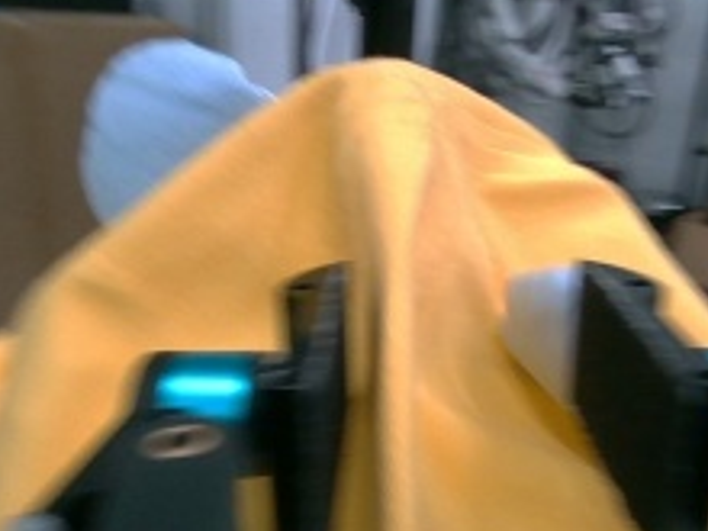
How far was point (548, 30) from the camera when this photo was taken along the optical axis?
8.930ft

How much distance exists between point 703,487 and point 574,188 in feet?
0.299

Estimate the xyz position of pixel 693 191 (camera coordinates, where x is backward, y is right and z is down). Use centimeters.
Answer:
(-303.1, 150.9, -32.9)

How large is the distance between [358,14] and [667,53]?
7.822 ft

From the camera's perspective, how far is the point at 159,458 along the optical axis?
0.064 m

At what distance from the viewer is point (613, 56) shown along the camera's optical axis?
2.752 m

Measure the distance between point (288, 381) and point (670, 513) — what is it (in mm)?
45

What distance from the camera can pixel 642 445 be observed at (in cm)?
7.9

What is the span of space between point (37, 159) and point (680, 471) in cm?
169.4

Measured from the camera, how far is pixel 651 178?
3182 mm

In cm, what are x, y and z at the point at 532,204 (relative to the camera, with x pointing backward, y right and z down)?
(-15.3, 4.0, -1.3)

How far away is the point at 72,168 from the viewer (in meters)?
1.636

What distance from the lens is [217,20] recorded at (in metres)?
1.747

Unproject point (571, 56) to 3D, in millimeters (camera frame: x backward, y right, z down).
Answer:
(-2826, 888, -852)

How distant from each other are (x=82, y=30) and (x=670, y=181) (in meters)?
2.563

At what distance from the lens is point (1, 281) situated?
63.82 inches

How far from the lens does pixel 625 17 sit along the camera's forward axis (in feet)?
9.332
